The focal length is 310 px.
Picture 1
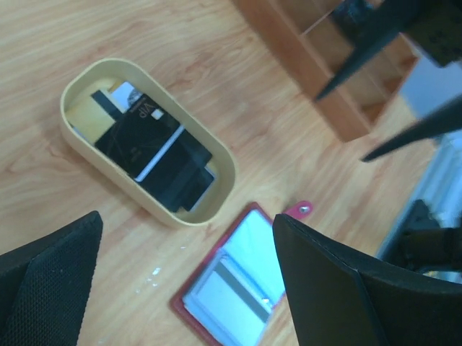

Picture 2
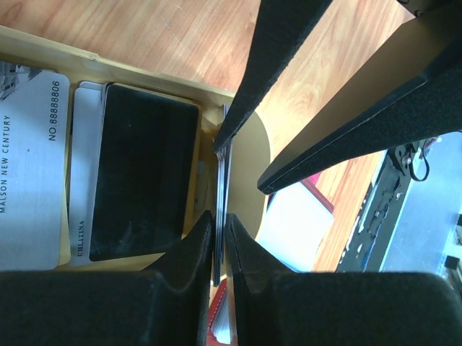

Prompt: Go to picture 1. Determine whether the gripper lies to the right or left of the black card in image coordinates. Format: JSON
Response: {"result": "right"}

